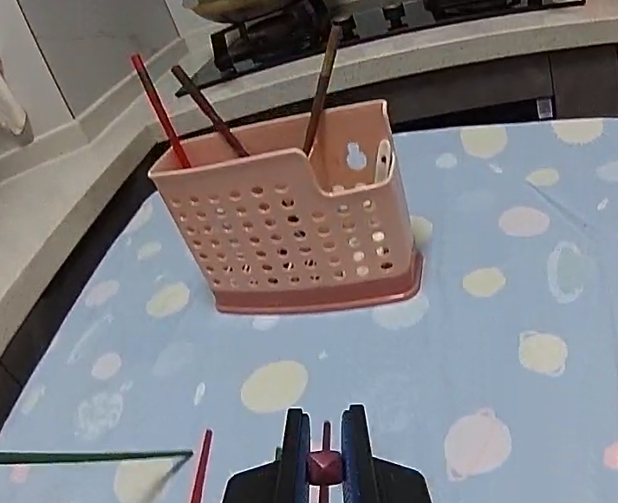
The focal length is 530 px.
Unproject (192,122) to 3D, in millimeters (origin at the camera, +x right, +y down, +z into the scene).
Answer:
(-197, -220, 883)

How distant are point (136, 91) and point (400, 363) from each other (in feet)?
3.17

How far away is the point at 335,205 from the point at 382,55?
48.8 centimetres

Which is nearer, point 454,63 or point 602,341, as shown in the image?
point 602,341

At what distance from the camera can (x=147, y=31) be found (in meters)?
1.22

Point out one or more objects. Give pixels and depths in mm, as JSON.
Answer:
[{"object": "dark red chopstick", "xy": [324, 465], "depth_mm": 118}]

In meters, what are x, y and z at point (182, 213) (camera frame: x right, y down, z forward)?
(-0.101, -0.031, 0.423)

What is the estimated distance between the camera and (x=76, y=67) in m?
0.94

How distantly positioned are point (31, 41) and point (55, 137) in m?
0.20

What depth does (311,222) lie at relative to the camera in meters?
0.39

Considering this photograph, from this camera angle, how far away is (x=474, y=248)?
0.44 m

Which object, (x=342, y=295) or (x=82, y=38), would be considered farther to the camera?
(x=82, y=38)

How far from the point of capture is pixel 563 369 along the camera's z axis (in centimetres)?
31.5

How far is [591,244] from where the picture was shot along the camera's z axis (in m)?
0.40

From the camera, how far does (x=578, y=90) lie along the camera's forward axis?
0.76m

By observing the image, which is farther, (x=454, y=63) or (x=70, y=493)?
(x=454, y=63)

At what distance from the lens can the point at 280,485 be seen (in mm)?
90

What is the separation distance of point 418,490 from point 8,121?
1059mm
